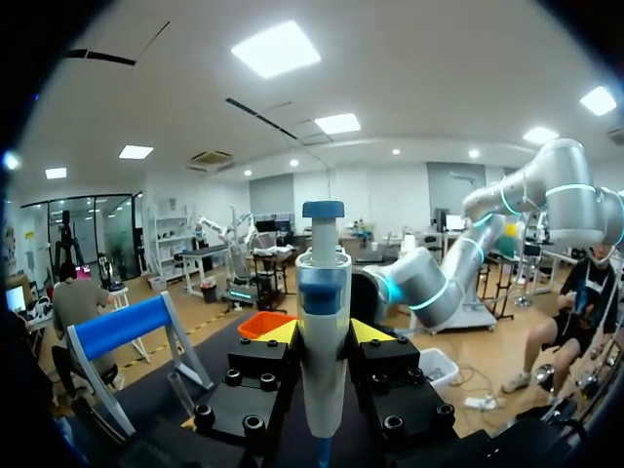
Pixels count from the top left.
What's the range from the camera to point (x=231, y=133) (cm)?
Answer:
270.1
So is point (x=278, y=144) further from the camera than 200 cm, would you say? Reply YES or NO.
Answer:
YES.
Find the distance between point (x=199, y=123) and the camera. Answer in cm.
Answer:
212.1
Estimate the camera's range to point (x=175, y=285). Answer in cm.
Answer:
354.6
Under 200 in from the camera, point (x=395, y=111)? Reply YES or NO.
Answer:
YES.
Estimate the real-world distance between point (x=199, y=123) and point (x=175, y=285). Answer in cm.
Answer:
323.8
